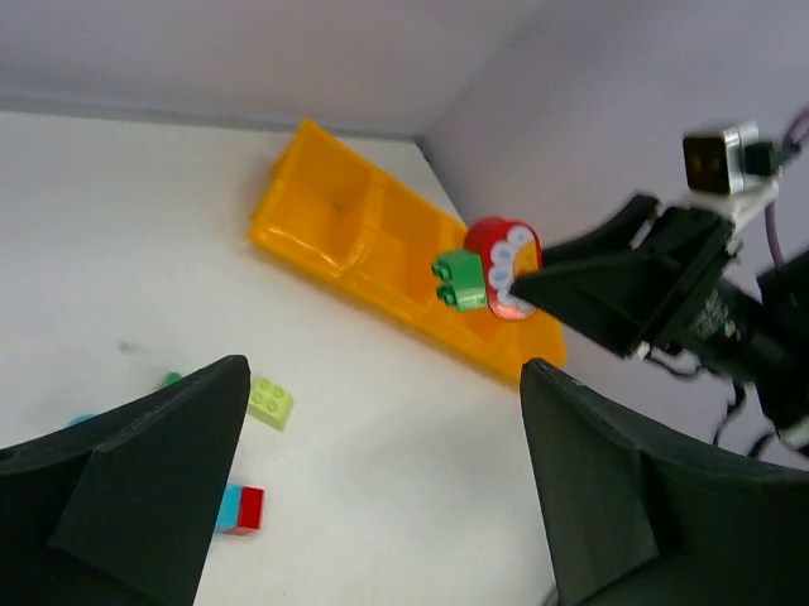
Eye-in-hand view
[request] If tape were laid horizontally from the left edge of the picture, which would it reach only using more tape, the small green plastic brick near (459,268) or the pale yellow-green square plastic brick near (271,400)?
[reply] The small green plastic brick
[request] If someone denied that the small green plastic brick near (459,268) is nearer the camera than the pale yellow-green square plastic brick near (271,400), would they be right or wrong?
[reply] Wrong
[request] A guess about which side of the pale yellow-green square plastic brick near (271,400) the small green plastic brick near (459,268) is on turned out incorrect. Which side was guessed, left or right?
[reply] Left
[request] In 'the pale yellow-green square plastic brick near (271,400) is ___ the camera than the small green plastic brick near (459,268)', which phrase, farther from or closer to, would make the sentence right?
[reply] Farther from
